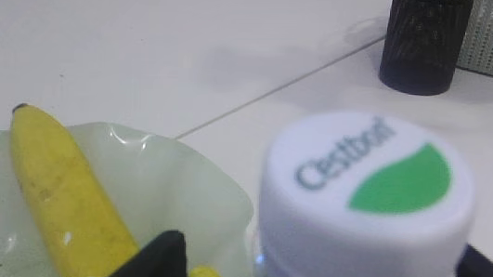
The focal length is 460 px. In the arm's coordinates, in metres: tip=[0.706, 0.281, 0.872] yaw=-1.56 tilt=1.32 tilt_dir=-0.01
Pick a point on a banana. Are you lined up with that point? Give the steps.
Banana: at (87, 238)
Going straight down, the gripper lands: below the picture
Error right in the picture ≈ -0.105 m
Error up in the picture ≈ 0.085 m
Picture right, in the arm's axes = (cos(yaw), sin(yaw)) = (cos(-1.56), sin(-1.56)) = (0.011, -1.000)
Picture up, in the arm's axes = (-sin(yaw), cos(yaw)) = (1.000, 0.011)
Move = error right * picture right + error up * picture up = -0.105 * (0.011, -1.000) + 0.085 * (1.000, 0.011) = (0.084, 0.106) m
Target = tip + move = (0.706, 0.281) + (0.084, 0.106) = (0.790, 0.387) m
Distance to move = sqrt(0.084^2 + 0.106^2) = 0.135 m
Lined up (within 0.02 m)? 0.135 >= 0.02, so no
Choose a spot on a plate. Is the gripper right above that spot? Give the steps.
Plate: at (162, 185)
Going straight down, the gripper lands: below the picture
Error right in the picture ≈ -0.082 m
Error up in the picture ≈ 0.141 m
Picture right, in the arm's axes = (cos(yaw), sin(yaw)) = (cos(-1.56), sin(-1.56)) = (0.011, -1.000)
Picture up, in the arm's axes = (-sin(yaw), cos(yaw)) = (1.000, 0.011)
Move = error right * picture right + error up * picture up = -0.082 * (0.011, -1.000) + 0.141 * (1.000, 0.011) = (0.140, 0.084) m
Target = tip + move = (0.706, 0.281) + (0.140, 0.084) = (0.846, 0.365) m
Distance to move = sqrt(0.140^2 + 0.084^2) = 0.163 m
Lined up (within 0.02 m)? 0.163 >= 0.02, so no
